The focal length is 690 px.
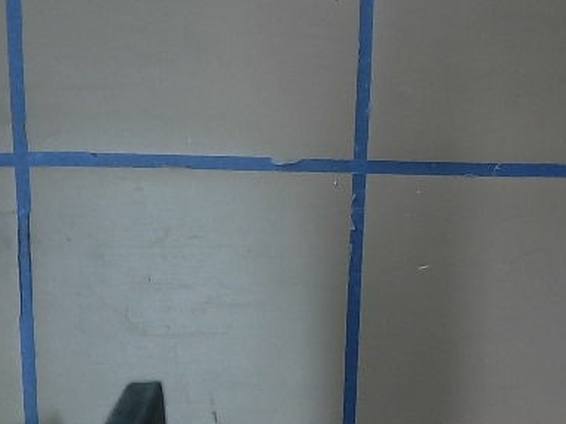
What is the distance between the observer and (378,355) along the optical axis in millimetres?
518

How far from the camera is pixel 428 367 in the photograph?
519 millimetres

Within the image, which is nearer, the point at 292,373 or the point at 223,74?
the point at 223,74

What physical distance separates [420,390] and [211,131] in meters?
0.251

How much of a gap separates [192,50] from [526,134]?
0.804 feet

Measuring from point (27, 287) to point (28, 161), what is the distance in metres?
0.093

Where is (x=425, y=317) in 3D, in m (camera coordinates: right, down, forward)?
(0.107, 0.079, 0.513)

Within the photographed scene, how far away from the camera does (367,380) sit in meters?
0.521

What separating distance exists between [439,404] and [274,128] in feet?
0.804

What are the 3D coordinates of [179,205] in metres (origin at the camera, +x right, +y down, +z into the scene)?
(-0.075, -0.005, 0.502)

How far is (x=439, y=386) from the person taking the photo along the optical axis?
1.710ft

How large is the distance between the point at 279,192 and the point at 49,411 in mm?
241

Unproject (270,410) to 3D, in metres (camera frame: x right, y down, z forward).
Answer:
(-0.009, 0.152, 0.526)

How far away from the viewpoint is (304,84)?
48.8 cm

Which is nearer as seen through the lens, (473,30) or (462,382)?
(473,30)

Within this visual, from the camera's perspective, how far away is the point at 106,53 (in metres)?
0.486

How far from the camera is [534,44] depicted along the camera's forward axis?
1.579 feet

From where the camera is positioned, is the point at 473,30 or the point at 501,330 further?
the point at 501,330

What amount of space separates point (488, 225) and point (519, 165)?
0.049 meters

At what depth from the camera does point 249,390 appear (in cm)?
52.4

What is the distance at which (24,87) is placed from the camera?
0.490 metres
